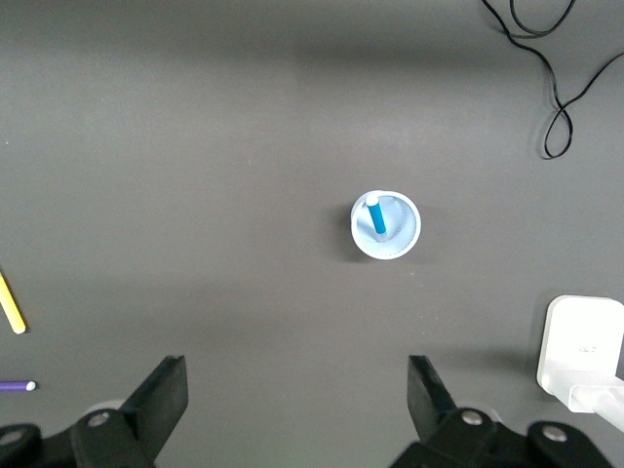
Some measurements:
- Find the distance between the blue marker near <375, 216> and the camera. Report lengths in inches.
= 20.0
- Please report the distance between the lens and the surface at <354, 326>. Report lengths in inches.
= 24.2
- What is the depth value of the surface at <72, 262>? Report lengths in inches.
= 23.8
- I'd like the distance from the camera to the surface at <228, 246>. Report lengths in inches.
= 23.5
